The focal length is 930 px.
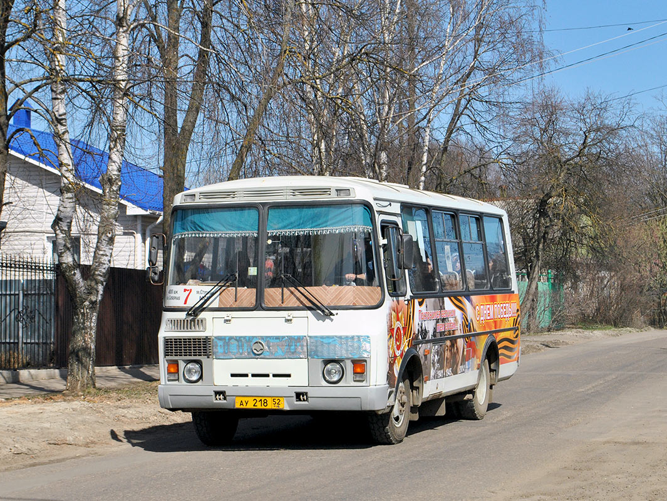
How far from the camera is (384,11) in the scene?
21.0 m

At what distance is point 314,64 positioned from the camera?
17326mm

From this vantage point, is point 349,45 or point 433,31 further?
point 433,31

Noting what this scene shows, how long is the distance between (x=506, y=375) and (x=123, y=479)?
756cm

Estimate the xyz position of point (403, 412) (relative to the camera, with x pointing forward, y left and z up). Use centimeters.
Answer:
(1052, -79, -183)

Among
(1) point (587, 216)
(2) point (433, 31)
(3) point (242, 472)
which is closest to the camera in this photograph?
(3) point (242, 472)

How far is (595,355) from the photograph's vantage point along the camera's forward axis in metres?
25.2

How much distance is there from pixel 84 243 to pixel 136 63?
2996mm

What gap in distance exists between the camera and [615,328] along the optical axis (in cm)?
4113

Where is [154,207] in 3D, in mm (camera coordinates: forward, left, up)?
(27989, 5392, 1282)

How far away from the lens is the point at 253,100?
15.0 m

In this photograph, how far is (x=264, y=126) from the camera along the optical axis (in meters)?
15.7

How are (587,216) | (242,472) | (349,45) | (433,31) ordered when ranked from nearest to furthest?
(242,472) < (349,45) < (433,31) < (587,216)

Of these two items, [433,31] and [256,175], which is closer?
[256,175]

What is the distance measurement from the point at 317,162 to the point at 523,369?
701cm

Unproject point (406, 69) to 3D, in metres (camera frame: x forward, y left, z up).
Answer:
(20.53, -1.60, 3.97)

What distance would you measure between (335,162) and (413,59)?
406 centimetres

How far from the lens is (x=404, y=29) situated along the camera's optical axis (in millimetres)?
22061

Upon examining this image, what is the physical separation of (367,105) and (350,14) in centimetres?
450

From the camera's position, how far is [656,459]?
9.33 meters

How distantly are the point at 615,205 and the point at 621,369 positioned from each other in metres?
18.3

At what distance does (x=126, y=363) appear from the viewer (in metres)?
20.9

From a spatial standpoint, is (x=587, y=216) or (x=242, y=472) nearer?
(x=242, y=472)
